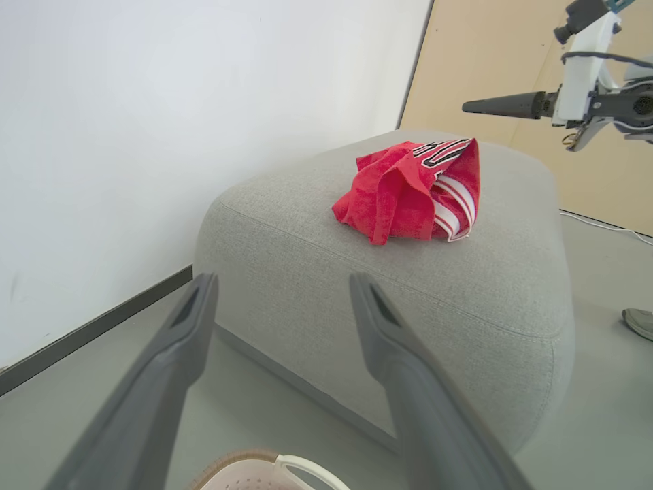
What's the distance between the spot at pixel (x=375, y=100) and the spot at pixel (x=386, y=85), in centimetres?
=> Somewhere around 10 centimeters.
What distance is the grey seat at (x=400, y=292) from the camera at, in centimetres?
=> About 41 centimeters.
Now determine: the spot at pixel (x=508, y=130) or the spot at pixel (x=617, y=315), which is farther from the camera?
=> The spot at pixel (x=508, y=130) is more distant.
